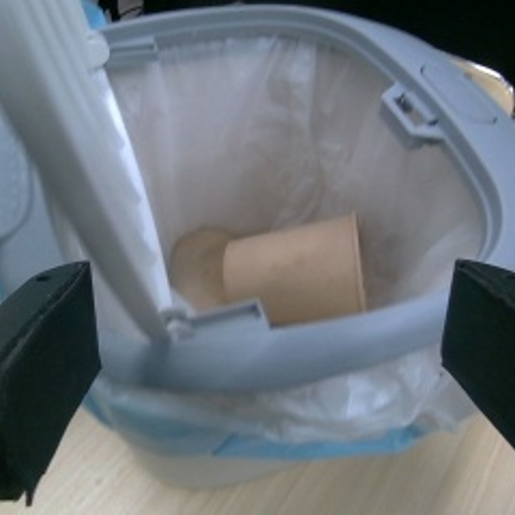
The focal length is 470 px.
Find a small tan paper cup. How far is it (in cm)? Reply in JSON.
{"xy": [292, 267], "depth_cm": 27.6}
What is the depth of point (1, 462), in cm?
6.5
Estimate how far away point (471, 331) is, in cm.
8.8
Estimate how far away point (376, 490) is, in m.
0.335
